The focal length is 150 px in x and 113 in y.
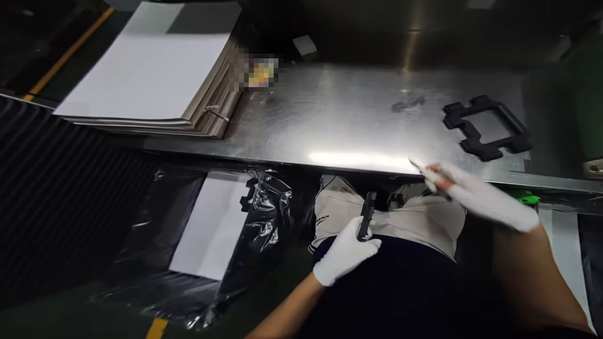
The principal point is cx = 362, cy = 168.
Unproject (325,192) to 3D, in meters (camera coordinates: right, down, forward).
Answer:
(-0.132, 0.113, 0.543)

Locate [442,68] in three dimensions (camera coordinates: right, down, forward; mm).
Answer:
(223, -370, 431)

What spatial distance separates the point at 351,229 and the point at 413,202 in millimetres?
254

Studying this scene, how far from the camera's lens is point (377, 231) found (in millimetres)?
413

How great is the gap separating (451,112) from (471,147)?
109mm

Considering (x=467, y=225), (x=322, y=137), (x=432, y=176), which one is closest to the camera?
(x=432, y=176)

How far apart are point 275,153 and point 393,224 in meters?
0.39

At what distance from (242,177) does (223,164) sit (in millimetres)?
130

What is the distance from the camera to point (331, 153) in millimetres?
350

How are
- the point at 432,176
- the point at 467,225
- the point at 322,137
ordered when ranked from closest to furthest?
the point at 432,176
the point at 322,137
the point at 467,225

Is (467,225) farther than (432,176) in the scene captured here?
Yes

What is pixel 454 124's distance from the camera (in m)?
0.34

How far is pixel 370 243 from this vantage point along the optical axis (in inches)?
10.95

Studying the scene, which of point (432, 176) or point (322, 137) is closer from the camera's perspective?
point (432, 176)

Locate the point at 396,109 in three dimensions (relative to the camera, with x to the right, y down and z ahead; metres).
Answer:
(0.081, -0.188, 0.374)

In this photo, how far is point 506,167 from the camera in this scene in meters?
0.32

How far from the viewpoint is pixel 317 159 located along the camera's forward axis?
0.35 meters

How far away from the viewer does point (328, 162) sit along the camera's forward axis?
0.35 m

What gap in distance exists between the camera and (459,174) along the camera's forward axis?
0.770 feet

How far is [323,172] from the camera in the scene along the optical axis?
0.65 meters

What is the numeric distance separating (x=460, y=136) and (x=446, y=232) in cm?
32.9

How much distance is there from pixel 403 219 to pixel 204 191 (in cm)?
79.3
